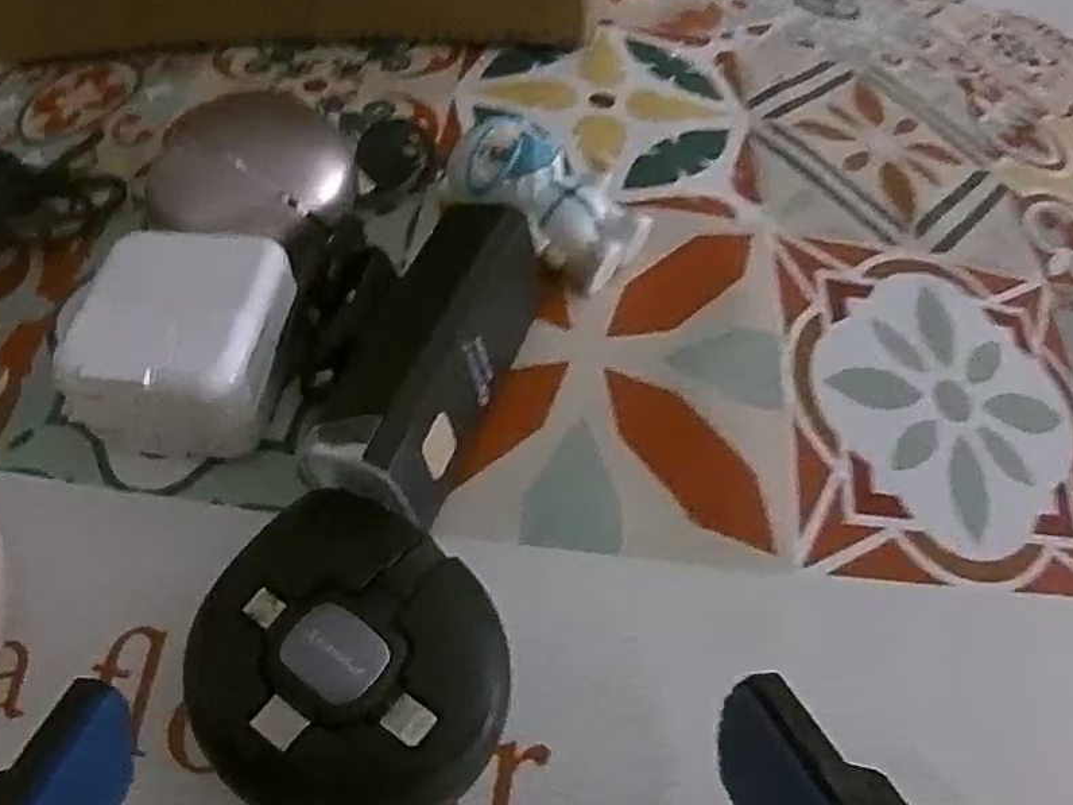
> Reading the objects left to right like words in a sentence, does the round black Pisen charger hub come after or before the white charger block at (167, 344)?
After.
> A horizontal line sweeps down the photo from the top edge. Which of the round black Pisen charger hub or the white charger block at (167, 344) does it touch first?
The white charger block.
> If the image were flipped top to bottom before planning, on which side, right or left, would the patterned cloth at (968, 302) appear?
Right.
> If this photo were turned upside down, would the white charger block at (167, 344) show up to the left or right of the round black Pisen charger hub?
Right.
> If rows were numbered upward starting from the bottom edge, which of the round black Pisen charger hub or the white charger block at (167, 344) would be in a higher-numbered row?
The white charger block.
